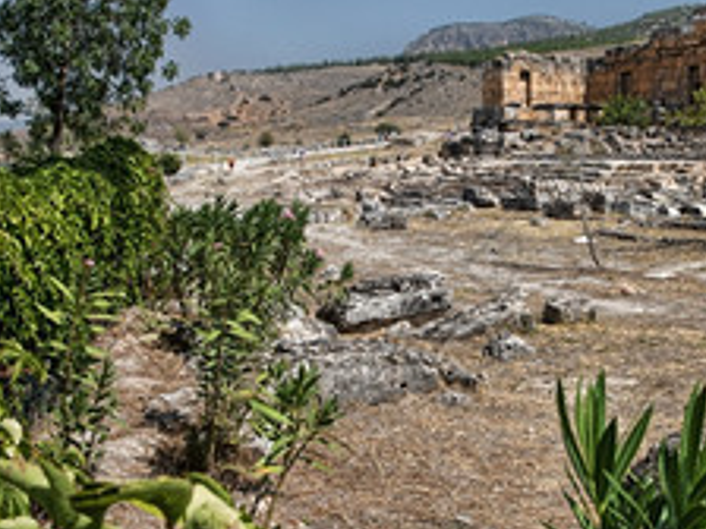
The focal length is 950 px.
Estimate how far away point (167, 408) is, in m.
5.934
